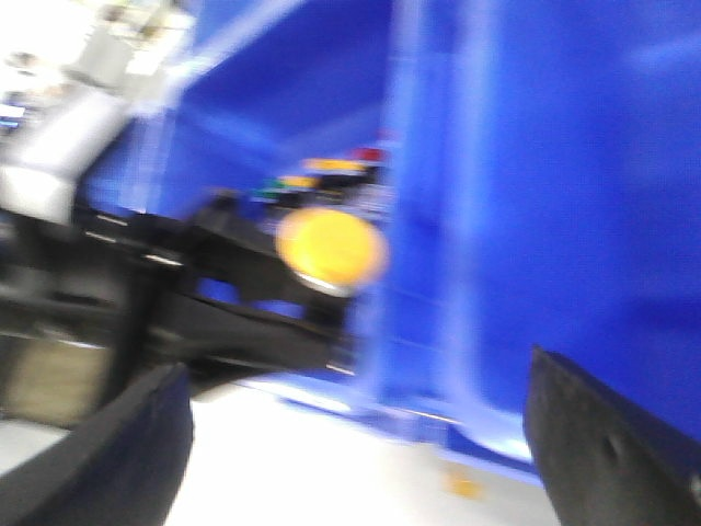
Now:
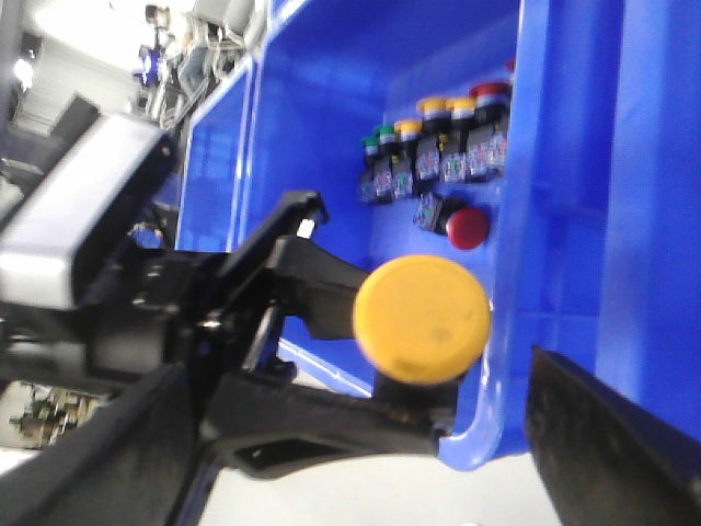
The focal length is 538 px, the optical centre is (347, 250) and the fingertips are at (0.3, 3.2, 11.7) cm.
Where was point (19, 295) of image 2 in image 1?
[19, 204]
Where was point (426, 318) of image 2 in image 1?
[344, 247]
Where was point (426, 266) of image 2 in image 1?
[345, 218]
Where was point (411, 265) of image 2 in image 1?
[335, 216]
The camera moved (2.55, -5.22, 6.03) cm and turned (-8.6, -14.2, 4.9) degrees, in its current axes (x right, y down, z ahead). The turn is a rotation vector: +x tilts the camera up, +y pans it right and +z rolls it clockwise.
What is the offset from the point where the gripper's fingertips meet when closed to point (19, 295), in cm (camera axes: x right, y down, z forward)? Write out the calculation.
Match in image 1: (19, 204)
Lens distortion: small
Without the rotation = (19, 204) rotated by (8.6, 14.2, -4.9) degrees = (171, 151)
Parallax in x = 171 − 19 = 152 px
Pixels from centre = 171 − 347 = -176 px
Depth = (focal length × move right − pixels from centre × move ahead) ÷ parallax = (538 × 2.55 − (-176) × 6.03) ÷ 152 = (1371.9 − (-1061.28)) ÷ 152 = 2433.18 ÷ 152 = 16.0 cm
Right of the camera ≈ -9.6 cm
Down from the camera ≈ 1.3 cm
From the fingertips = (right, down, depth) − fingertips = (-9.6, 1.3, 16.0) − (0.3, 3.2, 11.7) = (-9.9, -1.9, 4.3) cm
If I closed now, would that point be between the fingertips? no
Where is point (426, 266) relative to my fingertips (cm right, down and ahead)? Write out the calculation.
Match in image 1: (345, 218)
Lens distortion: small
Without the rotation = (345, 218) rotated by (8.6, 14.2, -4.9) degrees = (476, 127)
Parallax in y = 127 − 266 = -139 px
Pixels from centre = 127 − 250 = -123 px
Depth = (focal length × move down − pixels from centre × move ahead) ÷ parallax = (538 × (-5.22) − (-123) × 6.03) ÷ (-139) = (-2808.36 − (-741.69)) ÷ (-139) = -2066.67 ÷ (-139) = 14.9 cm
Right of the camera = (x − centre x) × depth ÷ focal length = (426 − 347) × 14.9 ÷ 538 = 2.2 cm
Down from the camera = (y − centre y) × depth ÷ focal length = (266 − 250) × 14.9 ÷ 538 = 0.4 cm
From the fingertips = (right, down, depth) − fingertips = (2.2, 0.4, 14.9) − (0.3, 3.2, 11.7) = (1.9, -2.8, 3.2) cm
If I closed now, would that point be between the fingertips? no
